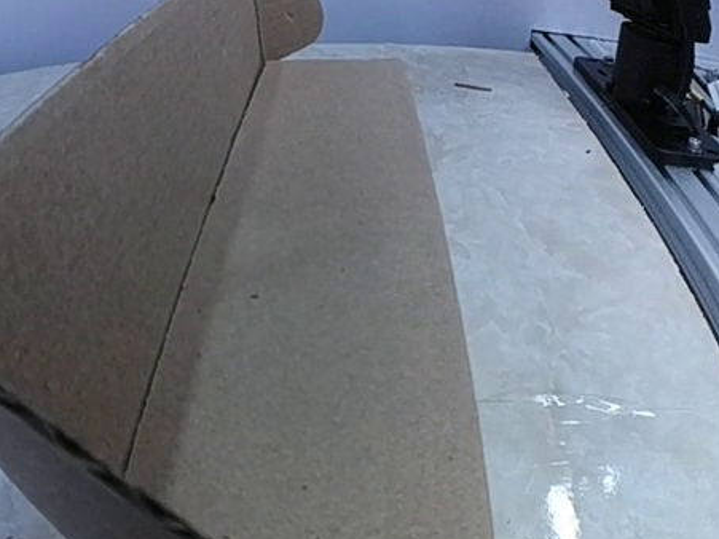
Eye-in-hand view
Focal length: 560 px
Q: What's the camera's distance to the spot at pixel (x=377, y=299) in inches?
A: 3.6 inches
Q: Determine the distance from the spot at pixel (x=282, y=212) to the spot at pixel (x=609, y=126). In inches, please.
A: 14.1 inches
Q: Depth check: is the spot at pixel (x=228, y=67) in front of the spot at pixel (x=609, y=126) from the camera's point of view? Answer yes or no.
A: yes
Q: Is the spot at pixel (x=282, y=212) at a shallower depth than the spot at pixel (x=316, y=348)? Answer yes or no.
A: no
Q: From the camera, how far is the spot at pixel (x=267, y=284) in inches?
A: 3.7 inches
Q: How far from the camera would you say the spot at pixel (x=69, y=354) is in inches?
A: 2.4 inches
